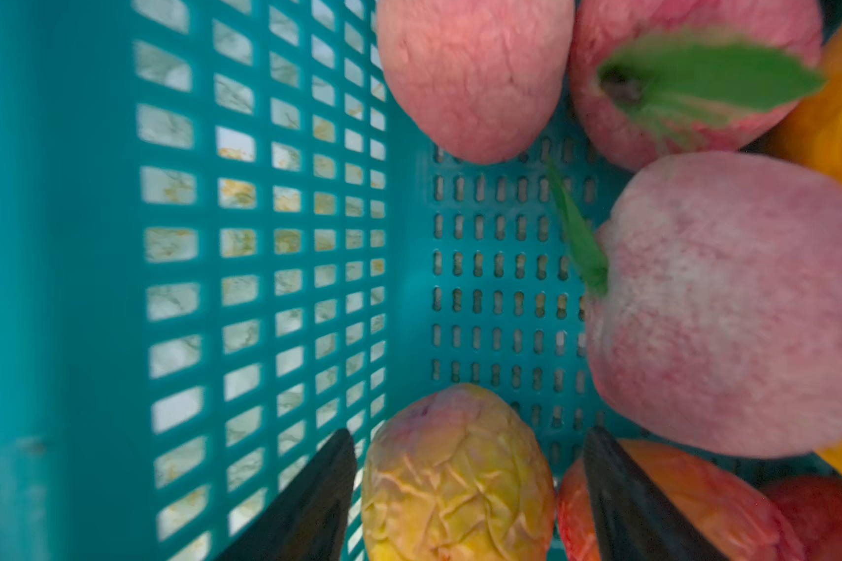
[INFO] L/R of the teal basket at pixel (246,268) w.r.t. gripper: Left
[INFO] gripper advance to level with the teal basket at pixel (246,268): 0.7 centimeters
